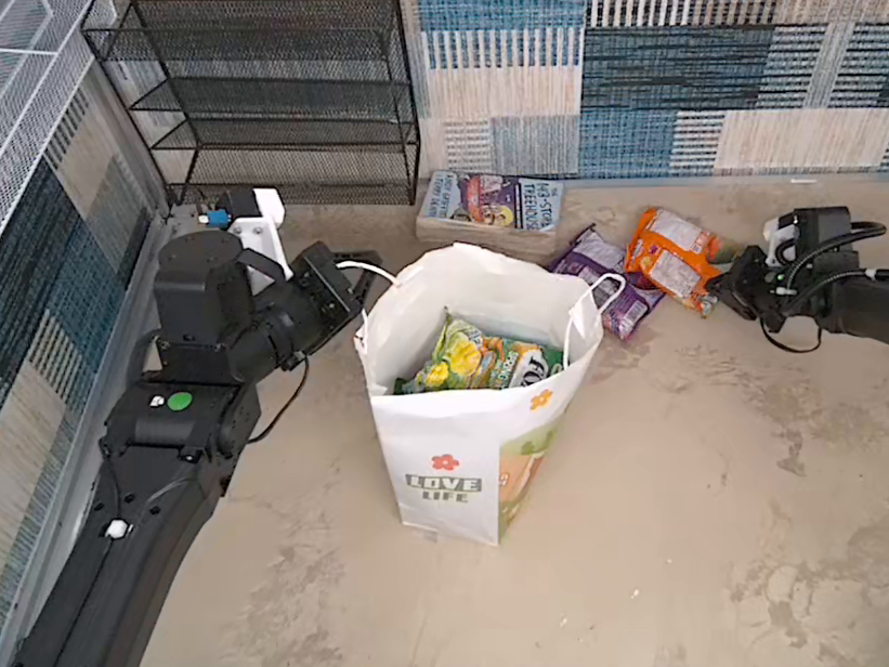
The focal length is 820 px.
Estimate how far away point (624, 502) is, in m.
0.94
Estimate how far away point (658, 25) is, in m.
1.09
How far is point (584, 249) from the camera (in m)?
1.13
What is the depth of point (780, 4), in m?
1.07
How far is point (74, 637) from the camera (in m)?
0.43
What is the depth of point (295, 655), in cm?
81.8
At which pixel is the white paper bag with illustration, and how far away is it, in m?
(479, 363), 0.847 m
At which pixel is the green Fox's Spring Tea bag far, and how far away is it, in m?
(461, 356), 0.843 m
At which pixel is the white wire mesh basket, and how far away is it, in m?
(11, 83), 0.861 m
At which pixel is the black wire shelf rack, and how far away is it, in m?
(212, 48), 1.072 m
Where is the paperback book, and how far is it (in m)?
(502, 201), 1.196 m
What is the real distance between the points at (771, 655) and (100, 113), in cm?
105.1
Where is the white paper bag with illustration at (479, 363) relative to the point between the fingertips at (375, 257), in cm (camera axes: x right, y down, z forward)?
9.2, 10.9, 8.6
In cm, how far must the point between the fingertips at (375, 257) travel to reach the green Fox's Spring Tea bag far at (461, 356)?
15.0
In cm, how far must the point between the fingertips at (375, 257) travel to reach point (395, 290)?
4.4
